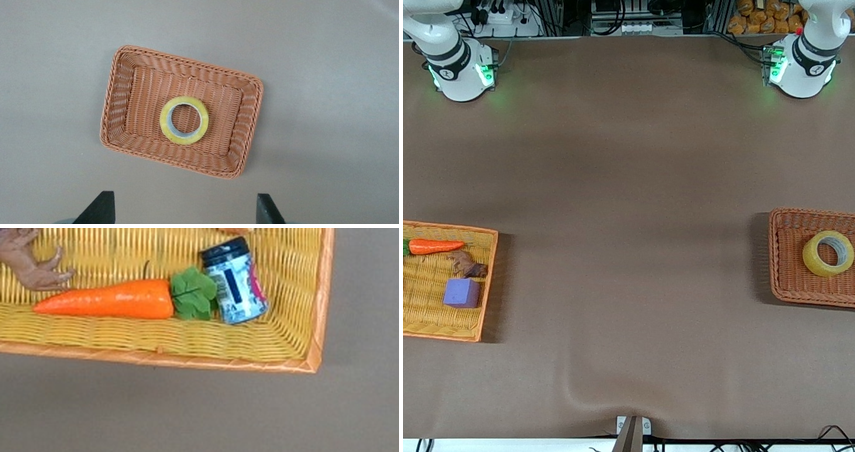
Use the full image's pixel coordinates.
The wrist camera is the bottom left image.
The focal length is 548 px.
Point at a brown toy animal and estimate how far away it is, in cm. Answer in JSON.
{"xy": [14, 249], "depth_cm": 54.1}
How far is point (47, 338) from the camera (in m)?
0.532
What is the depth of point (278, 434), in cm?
59.3
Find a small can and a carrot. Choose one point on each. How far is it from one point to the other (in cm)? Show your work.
Small can: pixel (235, 282), depth: about 52.6 cm
Carrot: pixel (108, 299), depth: about 55.0 cm
Difference across the image: about 12.8 cm
Depth difference = 55.0 - 52.6 = 2.4 cm
Total distance = sqrt(difference across the image^2 + depth difference^2) = sqrt(12.8^2 + 2.4^2) = 13.0 cm
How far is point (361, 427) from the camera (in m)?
0.590
